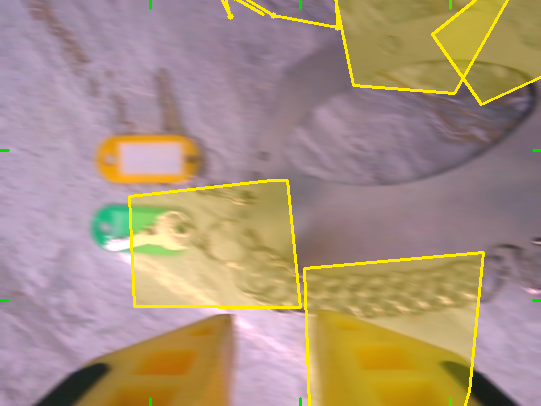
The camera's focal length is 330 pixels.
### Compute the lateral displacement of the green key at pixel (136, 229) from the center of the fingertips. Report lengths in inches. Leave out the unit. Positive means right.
-2.6

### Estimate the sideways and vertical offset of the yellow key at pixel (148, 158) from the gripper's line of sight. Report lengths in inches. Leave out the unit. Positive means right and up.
(-2.3, 1.0)

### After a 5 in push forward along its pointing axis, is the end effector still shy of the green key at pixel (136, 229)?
no

